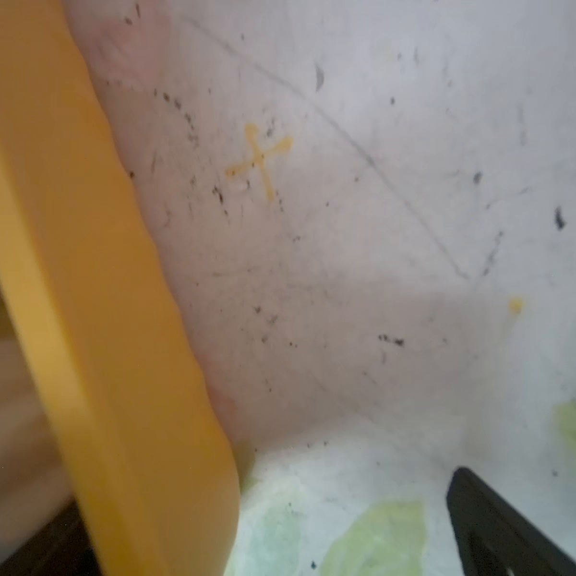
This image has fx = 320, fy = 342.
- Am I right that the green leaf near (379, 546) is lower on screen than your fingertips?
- Yes
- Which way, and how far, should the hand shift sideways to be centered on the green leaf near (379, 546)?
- Right: 0.034 meters
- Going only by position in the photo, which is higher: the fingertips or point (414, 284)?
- Point (414, 284)
